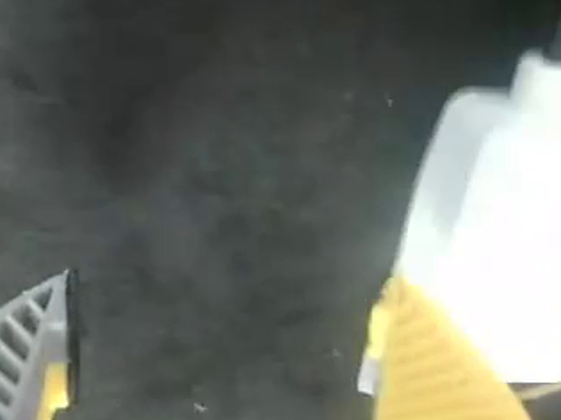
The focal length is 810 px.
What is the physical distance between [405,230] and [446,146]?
0.063 ft

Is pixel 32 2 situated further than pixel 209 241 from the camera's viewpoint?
No

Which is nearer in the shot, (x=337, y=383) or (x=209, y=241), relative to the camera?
(x=209, y=241)

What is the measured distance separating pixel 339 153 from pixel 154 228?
3.4cm

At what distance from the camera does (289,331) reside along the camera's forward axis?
6.24 inches

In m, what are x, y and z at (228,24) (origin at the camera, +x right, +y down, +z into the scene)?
(-0.008, -0.029, 0.124)

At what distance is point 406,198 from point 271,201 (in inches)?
0.95

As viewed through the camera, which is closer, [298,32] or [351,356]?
[298,32]

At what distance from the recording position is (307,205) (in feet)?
0.473

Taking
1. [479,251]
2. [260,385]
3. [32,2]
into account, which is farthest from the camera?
[260,385]

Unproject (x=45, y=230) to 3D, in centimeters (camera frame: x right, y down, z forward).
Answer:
(-4.0, 0.4, 13.6)

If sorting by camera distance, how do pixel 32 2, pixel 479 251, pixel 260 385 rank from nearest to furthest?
pixel 32 2, pixel 479 251, pixel 260 385

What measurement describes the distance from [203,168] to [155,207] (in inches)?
0.43

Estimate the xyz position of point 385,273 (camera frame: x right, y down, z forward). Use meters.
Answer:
(0.019, 0.012, 0.156)

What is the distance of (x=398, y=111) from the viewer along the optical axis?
0.138 meters

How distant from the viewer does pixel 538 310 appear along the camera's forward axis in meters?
0.144

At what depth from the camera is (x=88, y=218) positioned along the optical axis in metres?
0.136

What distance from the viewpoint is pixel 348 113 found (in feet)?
0.448

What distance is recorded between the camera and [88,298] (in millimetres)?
145

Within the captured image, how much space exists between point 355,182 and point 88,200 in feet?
0.152

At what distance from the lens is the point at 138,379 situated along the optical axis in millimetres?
157

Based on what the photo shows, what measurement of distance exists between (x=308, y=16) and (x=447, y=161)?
0.034 meters

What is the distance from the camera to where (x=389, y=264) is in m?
0.155
